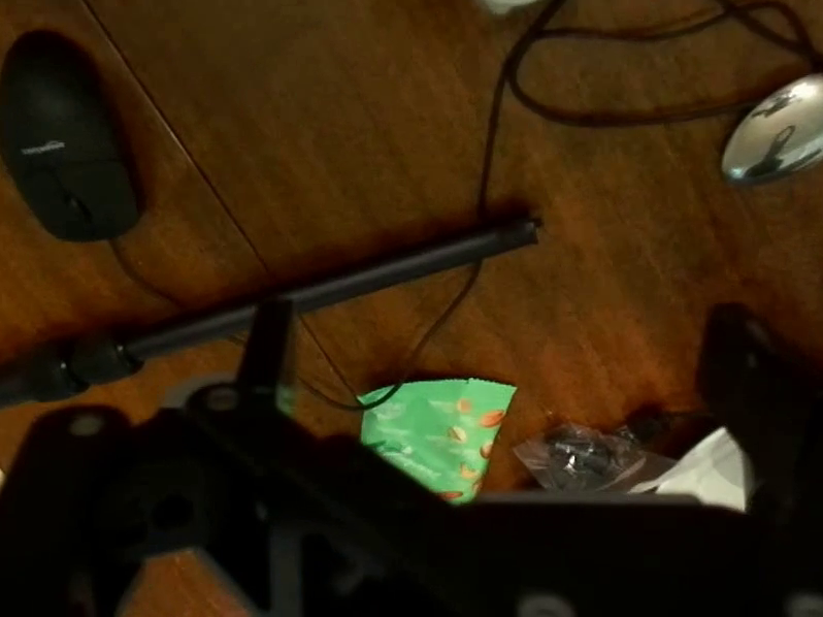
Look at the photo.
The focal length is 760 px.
(1) I'd like the distance from the camera to the black rod. Report lengths in centimetres.
Solution: The black rod sits about 38.3 cm away.
(2) Let me know the length of the mouse. Report lengths in centimetres.
Solution: It measures roughly 10.5 cm.
(3) Teleop here, how wide is the mouse so I can set the jaws in centimetres?
Solution: My estimate is 6.1 cm.
(4) What's the distance between the green packet @ [439, 431] and the spoon @ [795, 127] in centimetres?
Solution: Roughly 23.4 cm.
